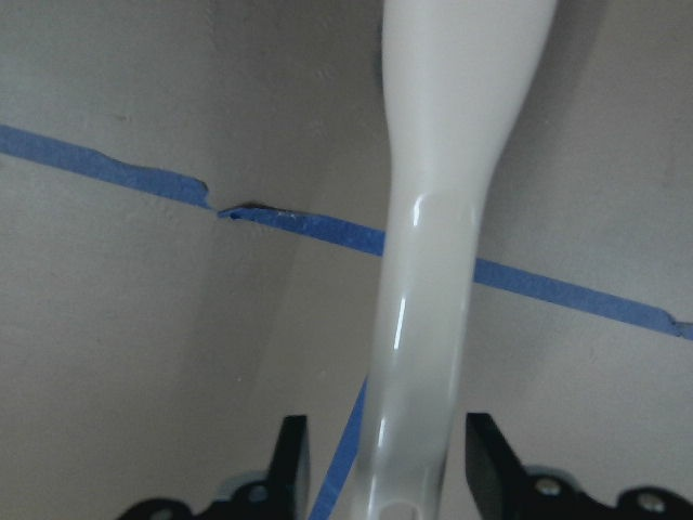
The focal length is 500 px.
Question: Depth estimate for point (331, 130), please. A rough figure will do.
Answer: About 7 in.

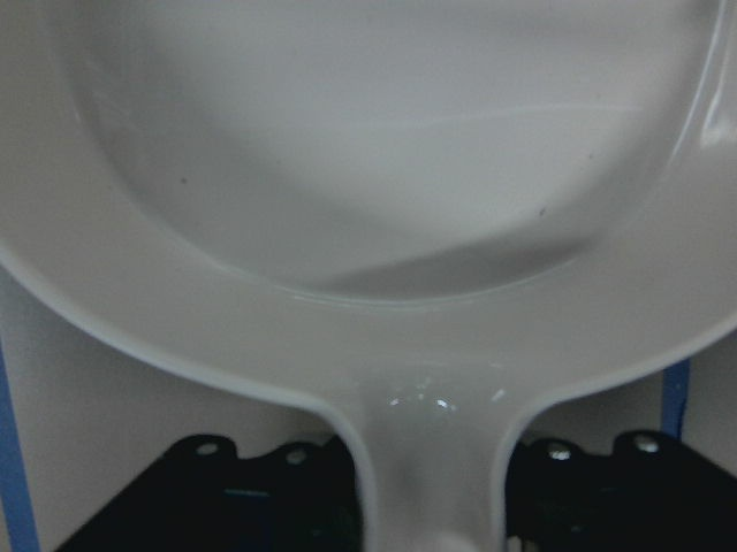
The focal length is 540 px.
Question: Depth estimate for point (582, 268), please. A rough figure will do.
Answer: About 7 in.

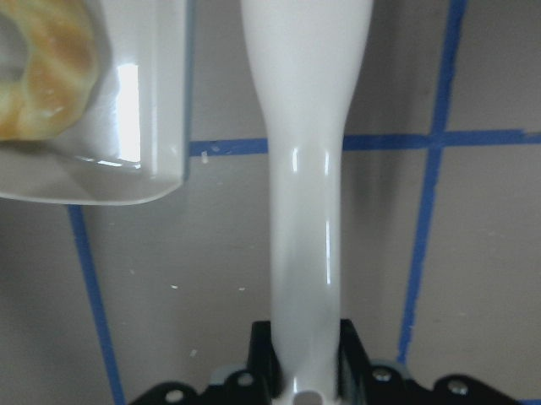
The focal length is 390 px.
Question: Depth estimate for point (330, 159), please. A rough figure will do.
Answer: About 5 in.

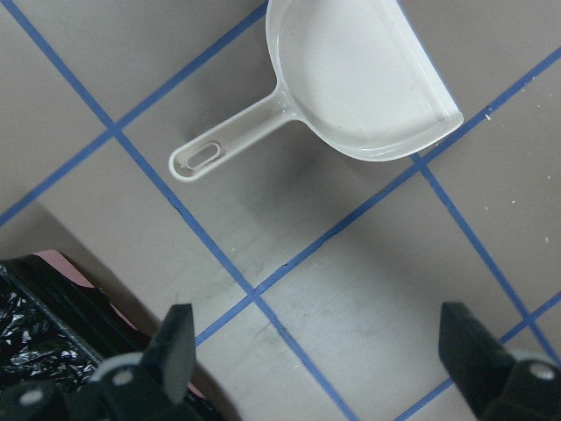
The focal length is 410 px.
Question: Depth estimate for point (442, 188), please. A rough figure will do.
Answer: About 19 in.

